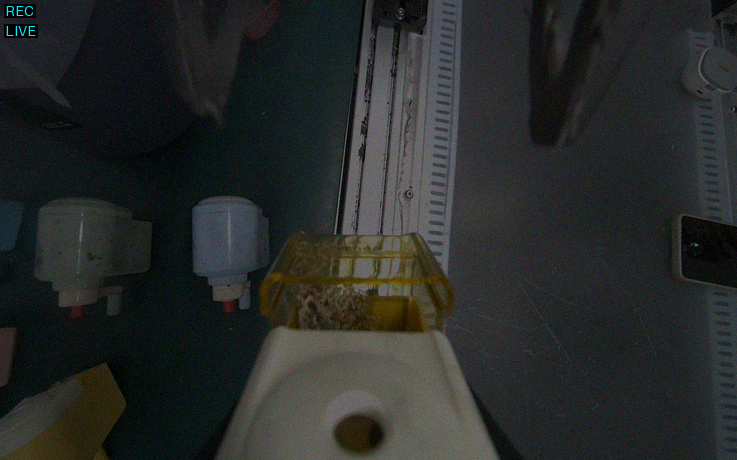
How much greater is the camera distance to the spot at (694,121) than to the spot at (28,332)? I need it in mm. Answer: 123
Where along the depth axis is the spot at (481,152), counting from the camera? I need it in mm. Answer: 373
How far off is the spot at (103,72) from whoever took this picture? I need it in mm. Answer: 194
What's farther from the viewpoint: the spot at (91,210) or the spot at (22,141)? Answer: spot at (22,141)
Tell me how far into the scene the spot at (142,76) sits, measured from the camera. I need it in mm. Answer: 226
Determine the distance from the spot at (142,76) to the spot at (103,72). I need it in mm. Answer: 35
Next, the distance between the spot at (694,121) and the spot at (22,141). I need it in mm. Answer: 827
